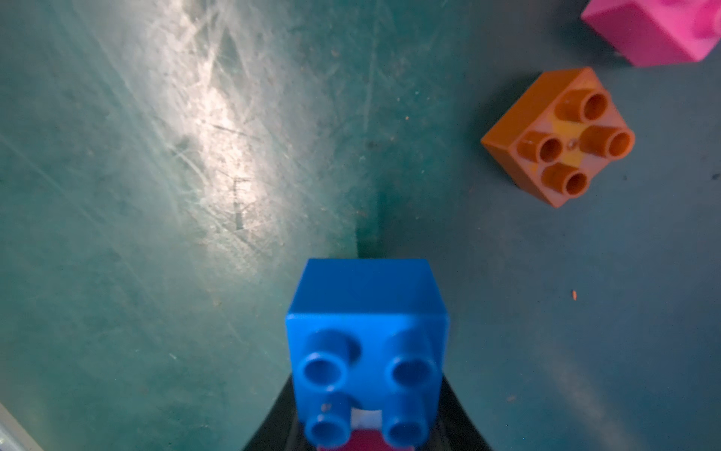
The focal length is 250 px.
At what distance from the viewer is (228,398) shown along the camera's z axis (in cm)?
14.3

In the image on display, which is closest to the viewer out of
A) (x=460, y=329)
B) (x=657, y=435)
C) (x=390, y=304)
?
(x=390, y=304)

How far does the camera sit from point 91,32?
7.9 cm

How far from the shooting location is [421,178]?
103mm

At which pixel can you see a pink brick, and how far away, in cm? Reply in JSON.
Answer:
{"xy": [655, 31], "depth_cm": 7.6}

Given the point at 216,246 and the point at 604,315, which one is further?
the point at 604,315

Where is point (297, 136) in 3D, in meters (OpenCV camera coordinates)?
(-0.023, -0.029, 0.094)

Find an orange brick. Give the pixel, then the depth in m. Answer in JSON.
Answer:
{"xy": [558, 136], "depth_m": 0.079}

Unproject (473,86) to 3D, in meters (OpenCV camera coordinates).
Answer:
(0.042, -0.045, 0.092)

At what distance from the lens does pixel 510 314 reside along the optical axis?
0.133 metres

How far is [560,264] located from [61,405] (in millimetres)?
270

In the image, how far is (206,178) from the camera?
0.098 meters

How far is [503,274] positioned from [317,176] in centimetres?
9.9

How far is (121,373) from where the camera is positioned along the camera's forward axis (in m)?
0.131

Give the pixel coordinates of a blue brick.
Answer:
(366, 343)

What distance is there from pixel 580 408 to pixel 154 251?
0.865ft

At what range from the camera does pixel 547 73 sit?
0.090 metres

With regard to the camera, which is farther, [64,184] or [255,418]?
[255,418]

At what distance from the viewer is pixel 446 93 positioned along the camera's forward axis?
92 mm

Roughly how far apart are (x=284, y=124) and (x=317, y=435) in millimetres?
90
